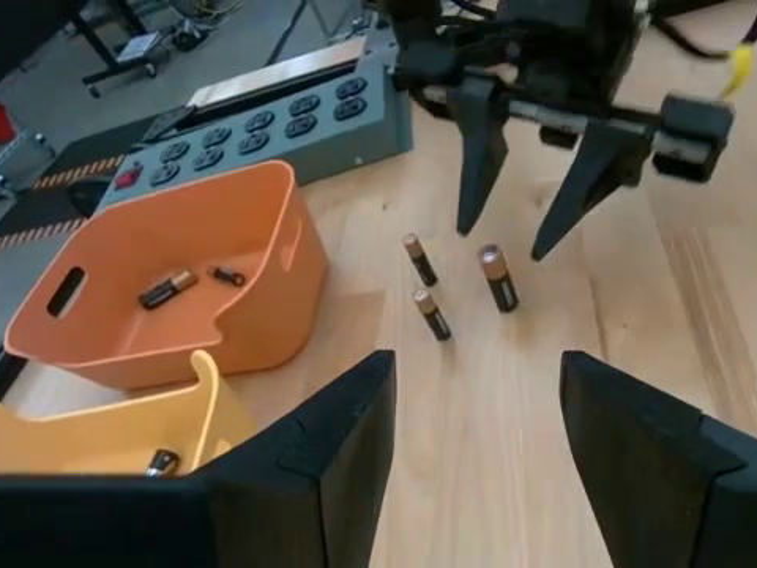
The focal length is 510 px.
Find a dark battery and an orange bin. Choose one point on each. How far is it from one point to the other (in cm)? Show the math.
Dark battery: pixel (491, 254), depth ≈ 28.6 cm
Orange bin: pixel (229, 221), depth ≈ 41.2 cm
Gap in the image plane ≈ 20.1 cm
Depth gap = 41.2 - 28.6 = 12.6 cm
Total distance = √(gap in the image plane² + depth gap²) = √(20.1² + 12.6²) = 23.7 cm
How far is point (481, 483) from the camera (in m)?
0.255
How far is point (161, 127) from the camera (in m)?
0.648
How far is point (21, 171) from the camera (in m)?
3.314
